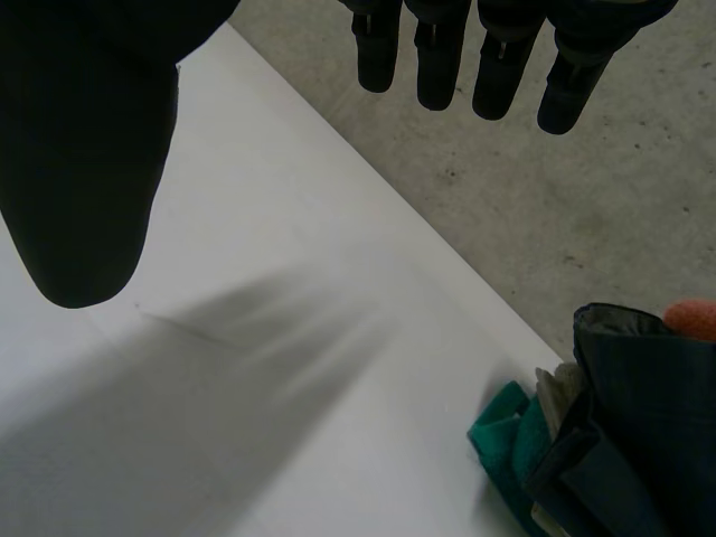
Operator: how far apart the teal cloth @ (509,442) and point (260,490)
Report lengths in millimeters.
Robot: Around 194 millimeters.
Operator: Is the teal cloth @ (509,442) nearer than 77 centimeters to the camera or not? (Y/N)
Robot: Y
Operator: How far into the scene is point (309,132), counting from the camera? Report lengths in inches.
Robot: Depth: 23.2 inches.
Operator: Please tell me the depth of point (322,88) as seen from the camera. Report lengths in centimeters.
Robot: I'd estimate 70.2 centimeters.
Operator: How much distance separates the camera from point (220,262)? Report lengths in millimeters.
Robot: Looks like 273 millimeters.
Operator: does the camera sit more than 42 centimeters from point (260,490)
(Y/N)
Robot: N
